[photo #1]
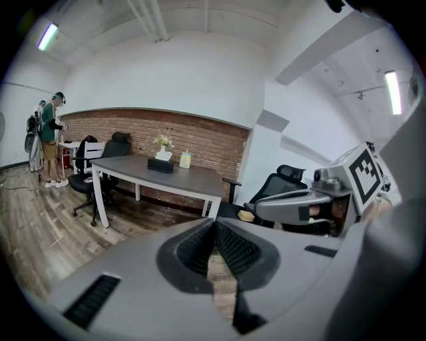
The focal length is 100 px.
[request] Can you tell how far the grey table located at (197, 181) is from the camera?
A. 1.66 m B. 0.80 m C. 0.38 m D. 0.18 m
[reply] B
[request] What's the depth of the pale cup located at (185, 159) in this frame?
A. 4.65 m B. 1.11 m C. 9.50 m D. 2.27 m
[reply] B
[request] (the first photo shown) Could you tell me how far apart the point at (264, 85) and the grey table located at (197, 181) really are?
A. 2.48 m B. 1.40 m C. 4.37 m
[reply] B
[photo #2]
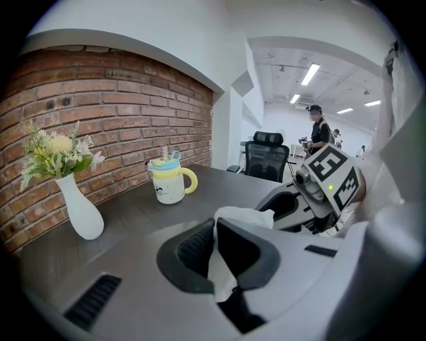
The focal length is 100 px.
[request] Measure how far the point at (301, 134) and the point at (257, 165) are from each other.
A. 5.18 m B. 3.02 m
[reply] A
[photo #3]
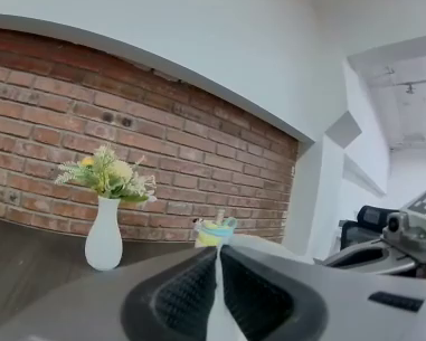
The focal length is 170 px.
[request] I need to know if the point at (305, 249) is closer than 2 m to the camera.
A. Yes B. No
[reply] A
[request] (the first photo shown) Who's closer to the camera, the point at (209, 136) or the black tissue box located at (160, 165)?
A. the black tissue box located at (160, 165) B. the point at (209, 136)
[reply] A
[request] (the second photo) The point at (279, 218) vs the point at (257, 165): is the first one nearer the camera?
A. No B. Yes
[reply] B
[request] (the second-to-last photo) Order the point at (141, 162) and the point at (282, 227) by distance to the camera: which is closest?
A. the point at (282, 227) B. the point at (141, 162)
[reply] A
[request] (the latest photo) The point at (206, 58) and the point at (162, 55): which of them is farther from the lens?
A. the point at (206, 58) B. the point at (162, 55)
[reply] A
